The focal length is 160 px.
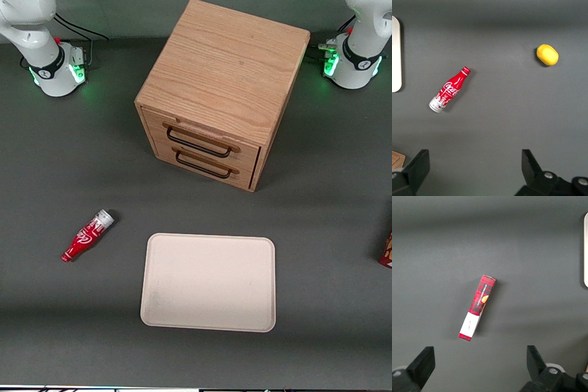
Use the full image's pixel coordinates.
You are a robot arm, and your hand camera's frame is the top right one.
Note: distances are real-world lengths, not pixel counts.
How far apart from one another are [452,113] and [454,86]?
0.114 meters

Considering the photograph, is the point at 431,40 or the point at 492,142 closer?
the point at 431,40

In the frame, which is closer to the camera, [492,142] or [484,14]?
[484,14]

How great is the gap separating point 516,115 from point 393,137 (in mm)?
488

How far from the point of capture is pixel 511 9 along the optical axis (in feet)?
1.771

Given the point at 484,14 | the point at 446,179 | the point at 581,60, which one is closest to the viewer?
the point at 484,14

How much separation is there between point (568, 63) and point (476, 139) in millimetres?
445

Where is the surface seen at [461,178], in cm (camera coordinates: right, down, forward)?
(-11.5, 33.0, 63.8)

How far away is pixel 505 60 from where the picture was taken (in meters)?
0.568

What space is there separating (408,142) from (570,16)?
757 mm

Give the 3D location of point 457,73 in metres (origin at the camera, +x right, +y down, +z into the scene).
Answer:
(-0.120, -0.090, 0.567)

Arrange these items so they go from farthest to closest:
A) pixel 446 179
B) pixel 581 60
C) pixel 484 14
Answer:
pixel 446 179
pixel 581 60
pixel 484 14

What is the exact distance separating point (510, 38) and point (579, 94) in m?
0.329

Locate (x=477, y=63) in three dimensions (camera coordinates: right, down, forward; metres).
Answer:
(-0.044, -0.124, 0.565)

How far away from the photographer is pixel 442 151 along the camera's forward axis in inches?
24.24

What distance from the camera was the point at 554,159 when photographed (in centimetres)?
64.2

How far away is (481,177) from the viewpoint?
2.106 feet

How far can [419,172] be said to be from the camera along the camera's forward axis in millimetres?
117

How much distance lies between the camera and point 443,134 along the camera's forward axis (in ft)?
1.982

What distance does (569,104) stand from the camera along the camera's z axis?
605 millimetres

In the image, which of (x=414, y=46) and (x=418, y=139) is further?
(x=418, y=139)

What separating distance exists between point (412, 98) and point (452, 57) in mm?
212

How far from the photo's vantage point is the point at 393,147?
605 mm
